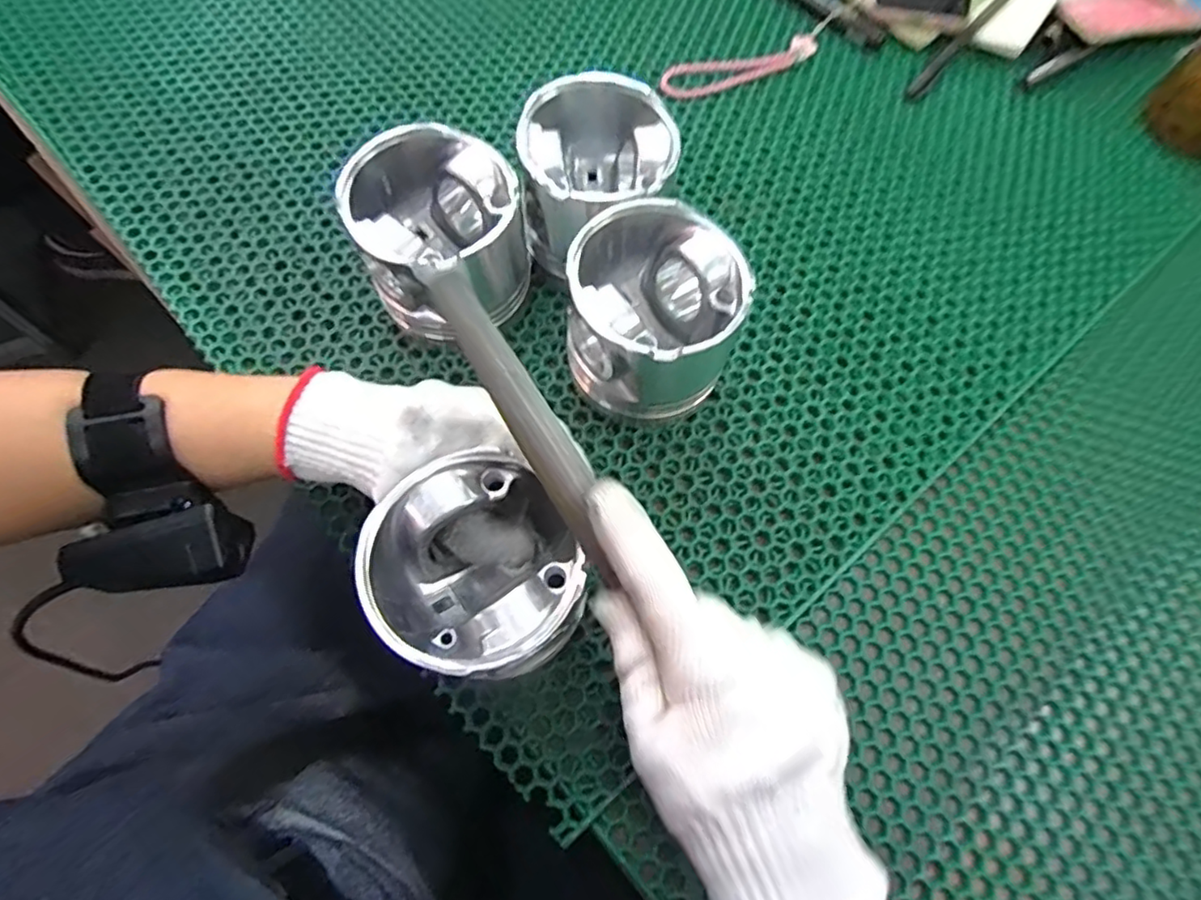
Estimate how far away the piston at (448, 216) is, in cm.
35.7
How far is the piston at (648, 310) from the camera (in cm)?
34.8
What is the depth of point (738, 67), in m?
0.486
